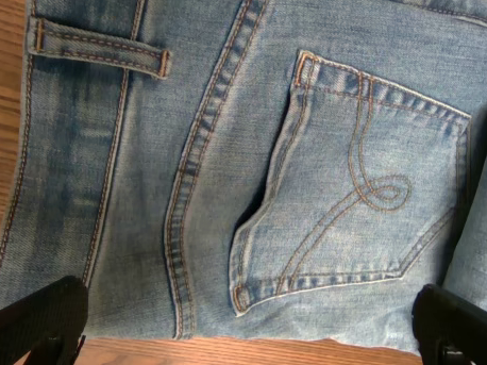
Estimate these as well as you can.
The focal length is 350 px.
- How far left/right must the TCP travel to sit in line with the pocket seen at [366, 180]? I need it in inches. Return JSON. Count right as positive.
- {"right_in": 2.6}
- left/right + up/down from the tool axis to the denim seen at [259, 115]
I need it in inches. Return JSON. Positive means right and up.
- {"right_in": 0.1, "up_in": 1.0}
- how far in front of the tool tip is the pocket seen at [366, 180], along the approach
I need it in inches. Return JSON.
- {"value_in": 4.3}
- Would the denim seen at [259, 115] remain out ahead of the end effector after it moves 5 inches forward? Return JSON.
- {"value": false}
